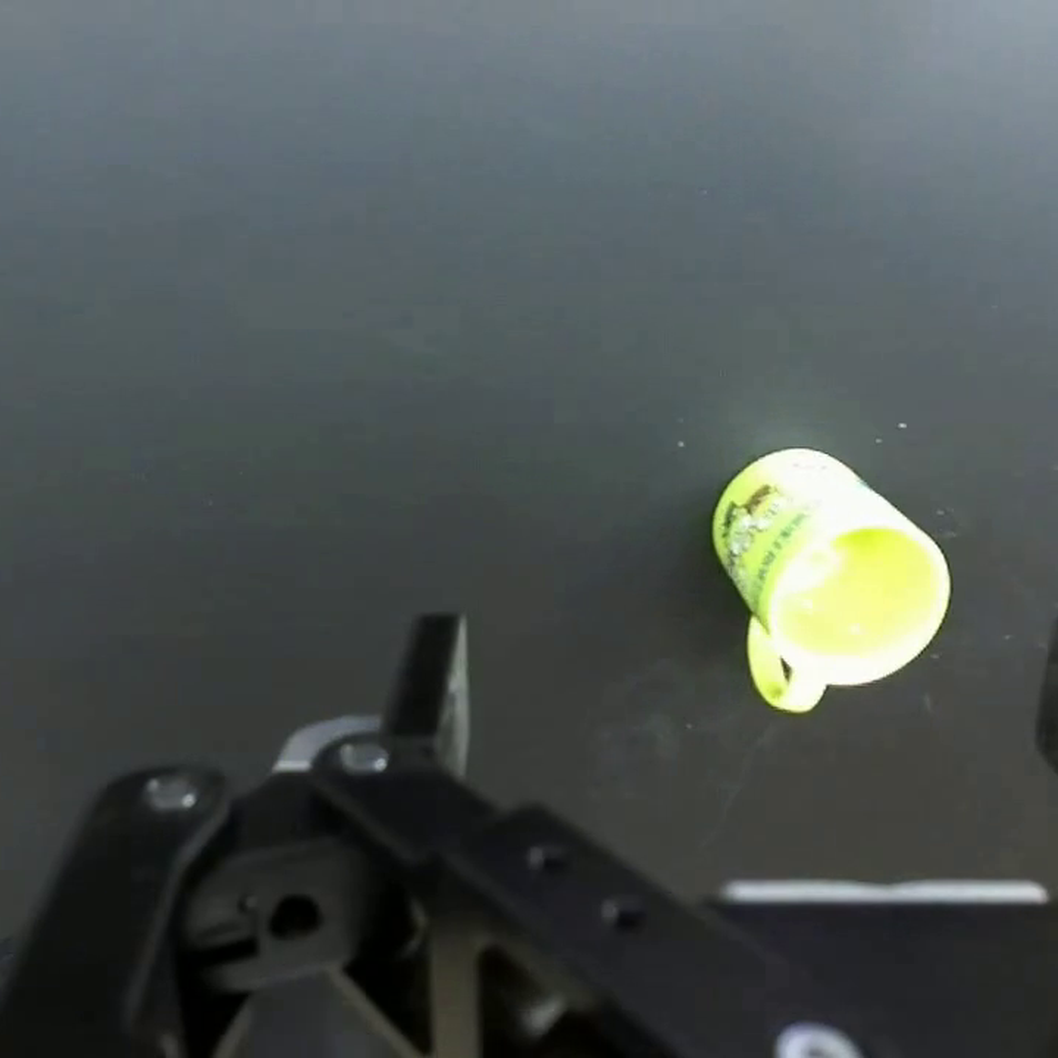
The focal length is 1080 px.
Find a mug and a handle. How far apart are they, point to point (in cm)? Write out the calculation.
Mug: at (857, 567), depth ≈ 53.0 cm
Handle: at (792, 688), depth ≈ 54.4 cm
Difference in the image plane ≈ 6.8 cm
Depth difference = 54.4 − 53.0 = 1.4 cm
Total distance = √(difference in the image plane² + depth difference²) = √(6.8² + 1.4²) = 6.9 cm
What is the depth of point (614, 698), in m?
0.618
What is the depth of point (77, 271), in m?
0.477
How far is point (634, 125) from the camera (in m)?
0.490
